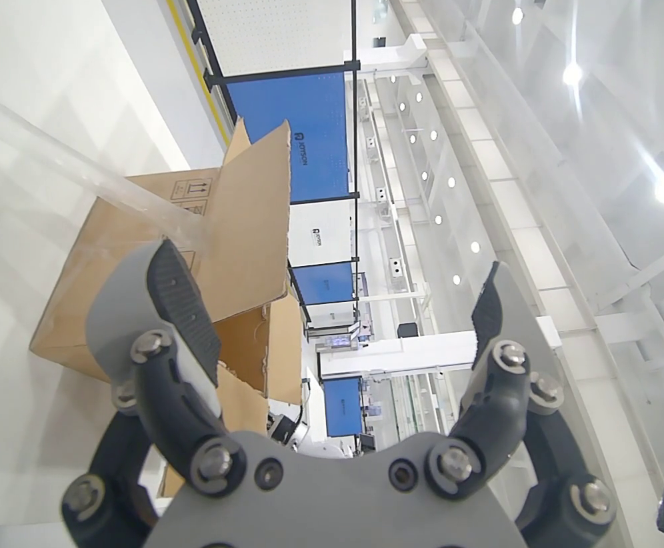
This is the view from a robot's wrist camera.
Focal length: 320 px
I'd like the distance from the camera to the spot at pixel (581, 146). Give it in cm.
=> 384.1 centimeters.
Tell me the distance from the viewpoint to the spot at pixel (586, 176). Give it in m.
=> 3.860 meters.
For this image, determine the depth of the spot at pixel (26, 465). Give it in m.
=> 0.285 meters.
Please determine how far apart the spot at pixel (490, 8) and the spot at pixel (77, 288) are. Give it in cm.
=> 692.8 centimeters.
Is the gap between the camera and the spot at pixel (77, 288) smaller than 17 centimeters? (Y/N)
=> N.
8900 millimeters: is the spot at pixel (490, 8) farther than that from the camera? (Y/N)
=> N.
